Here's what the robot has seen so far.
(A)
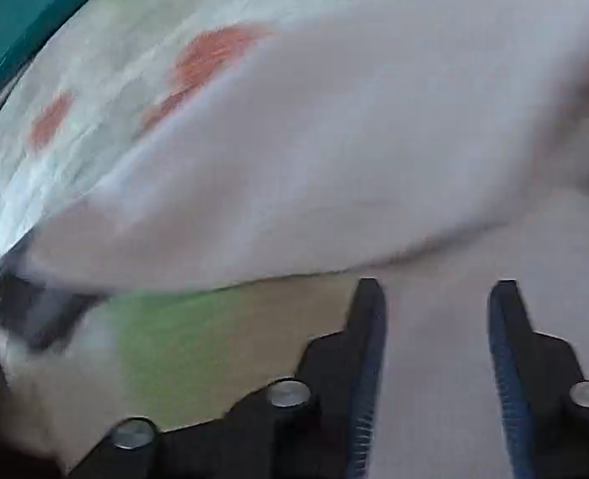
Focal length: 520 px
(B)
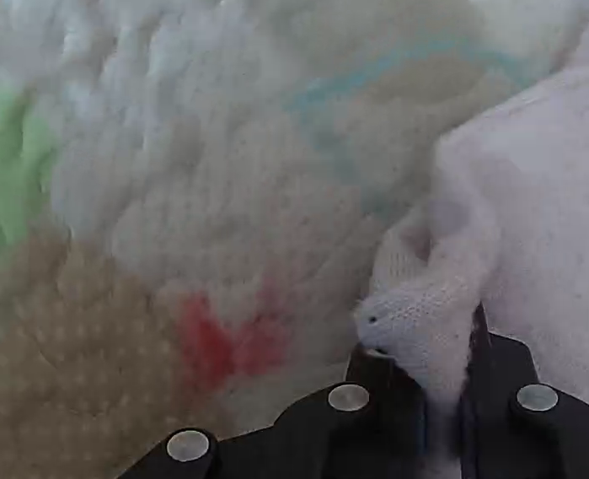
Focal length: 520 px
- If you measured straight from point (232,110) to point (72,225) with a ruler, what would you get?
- ~2 inches.
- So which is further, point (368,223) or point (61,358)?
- Point (368,223).
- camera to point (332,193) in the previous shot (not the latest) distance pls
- ~7 inches.
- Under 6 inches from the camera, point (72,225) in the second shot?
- Yes.
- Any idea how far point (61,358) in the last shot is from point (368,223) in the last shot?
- ~3 inches.
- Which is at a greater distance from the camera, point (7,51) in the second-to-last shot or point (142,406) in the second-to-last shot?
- Point (7,51) in the second-to-last shot.
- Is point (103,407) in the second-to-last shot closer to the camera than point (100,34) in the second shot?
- No.
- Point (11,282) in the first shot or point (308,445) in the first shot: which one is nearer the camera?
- Point (308,445) in the first shot.
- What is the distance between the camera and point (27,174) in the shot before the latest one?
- ~11 inches.
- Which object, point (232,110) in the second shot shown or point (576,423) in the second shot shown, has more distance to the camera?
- Point (232,110) in the second shot shown.
